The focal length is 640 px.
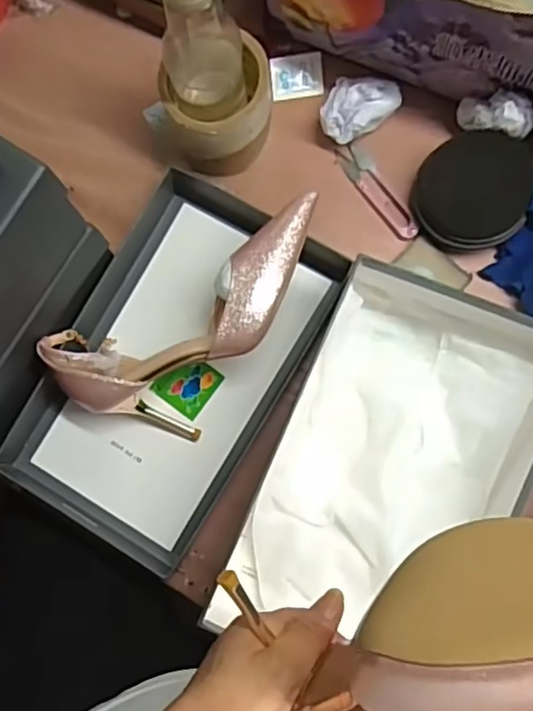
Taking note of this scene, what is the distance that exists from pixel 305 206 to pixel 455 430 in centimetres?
21.3

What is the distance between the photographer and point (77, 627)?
2.733ft

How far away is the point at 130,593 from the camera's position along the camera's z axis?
0.862 m

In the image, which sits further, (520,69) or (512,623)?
(520,69)

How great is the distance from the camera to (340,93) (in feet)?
1.920

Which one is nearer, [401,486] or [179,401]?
[401,486]

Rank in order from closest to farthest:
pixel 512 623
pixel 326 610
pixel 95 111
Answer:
pixel 512 623, pixel 326 610, pixel 95 111

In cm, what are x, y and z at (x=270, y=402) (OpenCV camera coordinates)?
(0.3, 4.4, 56.9)

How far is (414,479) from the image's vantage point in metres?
0.513

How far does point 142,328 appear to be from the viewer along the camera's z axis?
0.584m

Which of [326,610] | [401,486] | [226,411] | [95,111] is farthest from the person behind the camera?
[95,111]

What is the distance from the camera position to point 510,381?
521 millimetres

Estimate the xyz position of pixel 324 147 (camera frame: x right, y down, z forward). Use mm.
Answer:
(49, -181, 599)

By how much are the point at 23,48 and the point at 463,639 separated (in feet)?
2.129

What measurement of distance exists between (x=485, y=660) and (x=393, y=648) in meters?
0.032

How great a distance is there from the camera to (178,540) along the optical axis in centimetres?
54.3

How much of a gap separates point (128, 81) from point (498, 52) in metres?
0.324

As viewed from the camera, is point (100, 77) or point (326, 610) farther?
point (100, 77)

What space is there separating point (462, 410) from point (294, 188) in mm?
244

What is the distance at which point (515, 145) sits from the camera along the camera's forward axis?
55.2cm

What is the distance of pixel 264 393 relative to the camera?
56.9 cm

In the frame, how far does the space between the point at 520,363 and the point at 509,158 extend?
0.551 feet

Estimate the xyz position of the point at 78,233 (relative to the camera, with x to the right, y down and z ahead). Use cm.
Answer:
(-14.5, -9.2, 49.6)
